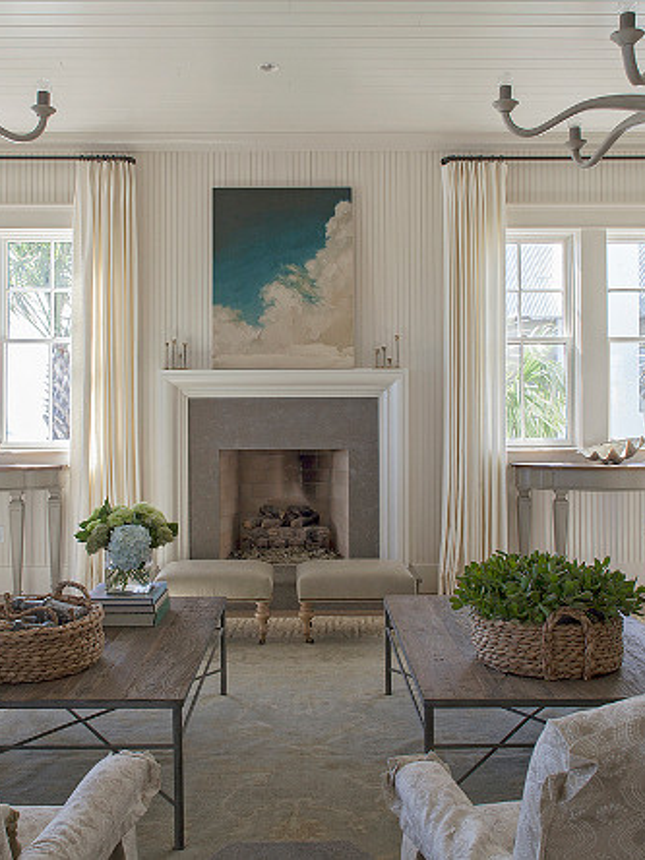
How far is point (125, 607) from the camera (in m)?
3.045
